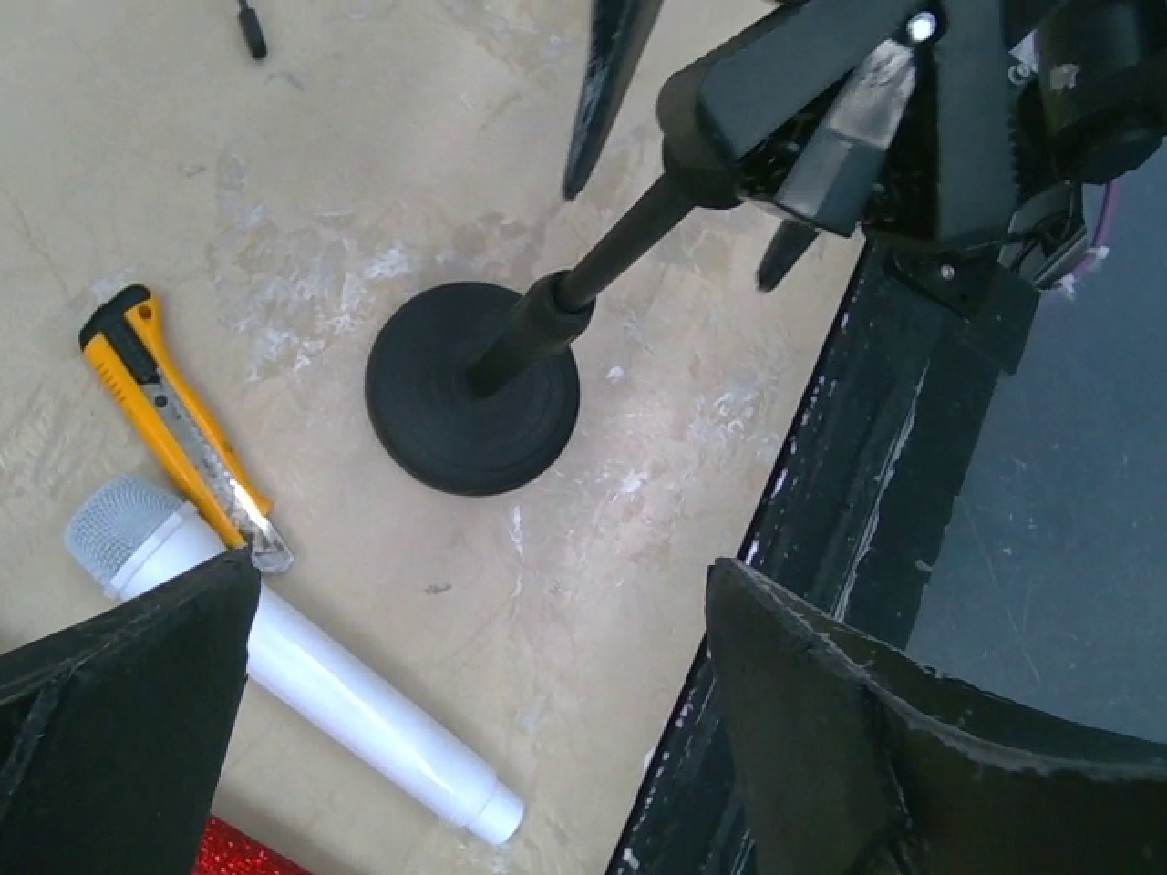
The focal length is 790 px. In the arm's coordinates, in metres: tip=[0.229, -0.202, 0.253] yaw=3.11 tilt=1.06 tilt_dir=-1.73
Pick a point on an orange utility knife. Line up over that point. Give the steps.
Orange utility knife: pixel (123, 345)
Spot straight below the gripper: (385, 591)
Error right in the image ~ -0.121 m
Error up in the image ~ 0.104 m
Image right, in the arm's axes = (cos(yaw), sin(yaw)) = (cos(3.11), sin(3.11)) = (-1.000, 0.032)
Image up, in the arm's axes = (-sin(yaw), cos(yaw)) = (-0.032, -1.000)
Move = error right * image right + error up * image up = -0.121 * (-1.000, 0.032) + 0.104 * (-0.032, -1.000) = (0.118, -0.108) m
Target = tip + move = (0.229, -0.202) + (0.118, -0.108) = (0.347, -0.310) m
Distance to move = sqrt(0.118**2 + (-0.108)**2) = 0.160 m
Lined up to begin with (within 0.02 m)? 0.160 >= 0.02, so no
